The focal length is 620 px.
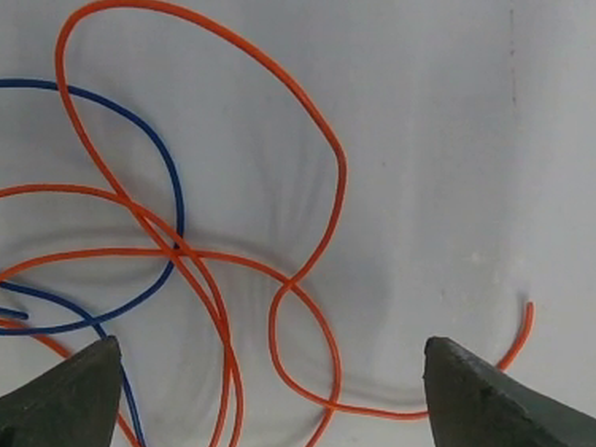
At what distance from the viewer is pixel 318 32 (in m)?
0.157

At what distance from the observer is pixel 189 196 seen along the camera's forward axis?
0.163 m

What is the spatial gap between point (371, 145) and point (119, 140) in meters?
0.064

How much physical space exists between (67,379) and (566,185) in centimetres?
13.3

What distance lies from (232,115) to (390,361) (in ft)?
0.265

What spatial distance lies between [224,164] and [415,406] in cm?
8.8

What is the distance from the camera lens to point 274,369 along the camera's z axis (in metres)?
0.174

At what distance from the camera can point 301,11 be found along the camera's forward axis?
0.156 metres

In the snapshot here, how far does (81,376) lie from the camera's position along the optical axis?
11.6cm

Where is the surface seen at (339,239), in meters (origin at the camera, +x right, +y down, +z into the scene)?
(0.011, 0.004, 0.167)

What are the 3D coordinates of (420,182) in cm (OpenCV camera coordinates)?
(3.2, -1.1, 16.6)

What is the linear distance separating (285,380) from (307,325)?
17 millimetres

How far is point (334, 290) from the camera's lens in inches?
6.70

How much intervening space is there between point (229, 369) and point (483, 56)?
10.4 cm

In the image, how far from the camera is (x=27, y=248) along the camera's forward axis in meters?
0.163

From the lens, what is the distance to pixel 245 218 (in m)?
0.165

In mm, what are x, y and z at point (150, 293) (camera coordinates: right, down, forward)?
(-40, 19, 167)

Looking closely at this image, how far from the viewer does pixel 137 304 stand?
16.8 cm
